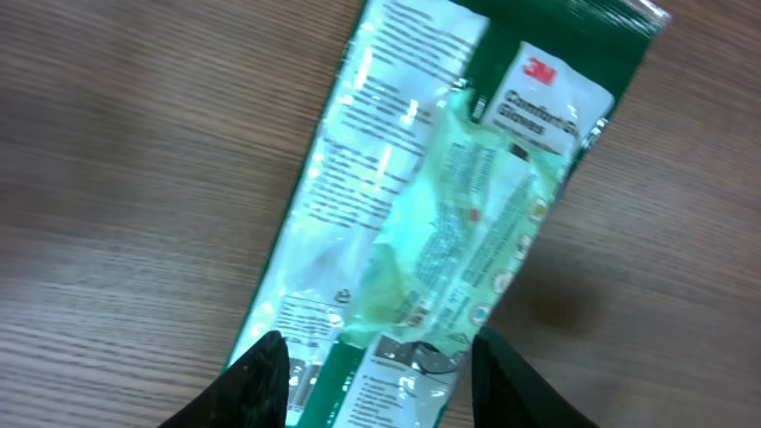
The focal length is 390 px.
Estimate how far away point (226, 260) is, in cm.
20.2
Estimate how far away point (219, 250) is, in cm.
20.0
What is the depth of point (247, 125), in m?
0.185
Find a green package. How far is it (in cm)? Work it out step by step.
Pixel: (482, 82)
Opposite edges: (317, 127), (529, 248)
Apparent size = sqrt((529 - 317)**2 + (248 - 127)**2) = 244 px
Real size ~ 11.4 cm
Distance from the camera = focal length * real size / apparent size = 390 * 11.4 / 244 = 18.2 cm
